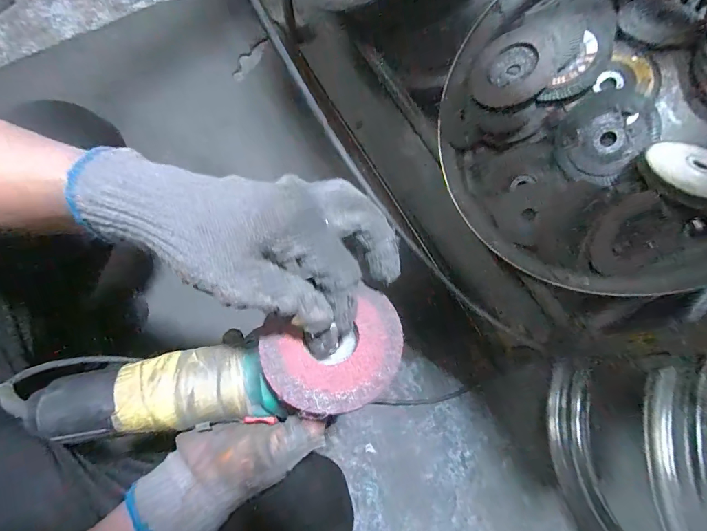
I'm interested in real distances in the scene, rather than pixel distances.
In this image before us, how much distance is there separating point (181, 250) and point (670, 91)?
48.1cm

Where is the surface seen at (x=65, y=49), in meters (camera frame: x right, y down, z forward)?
(-0.578, -0.435, 0.768)

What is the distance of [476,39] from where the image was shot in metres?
0.446

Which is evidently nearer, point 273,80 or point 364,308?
point 364,308

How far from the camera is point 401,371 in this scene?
63.5 cm

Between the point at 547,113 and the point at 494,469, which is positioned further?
the point at 494,469

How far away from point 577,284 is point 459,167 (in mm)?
187

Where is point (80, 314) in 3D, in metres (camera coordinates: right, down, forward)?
(-0.399, 0.072, 0.559)

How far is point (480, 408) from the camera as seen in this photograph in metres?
0.616

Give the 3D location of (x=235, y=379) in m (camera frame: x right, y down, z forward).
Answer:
(-0.086, 0.083, 0.280)

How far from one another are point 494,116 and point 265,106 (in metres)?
0.524

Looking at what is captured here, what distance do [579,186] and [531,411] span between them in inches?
14.50

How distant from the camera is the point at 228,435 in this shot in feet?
0.929

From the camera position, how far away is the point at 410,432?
61.6cm

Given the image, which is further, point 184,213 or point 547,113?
point 547,113

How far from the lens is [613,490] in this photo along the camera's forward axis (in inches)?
21.03

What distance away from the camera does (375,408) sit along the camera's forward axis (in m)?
0.626

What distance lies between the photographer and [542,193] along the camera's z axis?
1.420ft

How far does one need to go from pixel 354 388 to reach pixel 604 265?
12.48 inches

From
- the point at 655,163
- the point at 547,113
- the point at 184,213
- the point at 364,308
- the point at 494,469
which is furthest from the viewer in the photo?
the point at 494,469

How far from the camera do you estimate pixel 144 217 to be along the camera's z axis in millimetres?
197

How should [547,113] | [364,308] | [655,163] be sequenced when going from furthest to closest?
[547,113]
[655,163]
[364,308]

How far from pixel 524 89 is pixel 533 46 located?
52mm
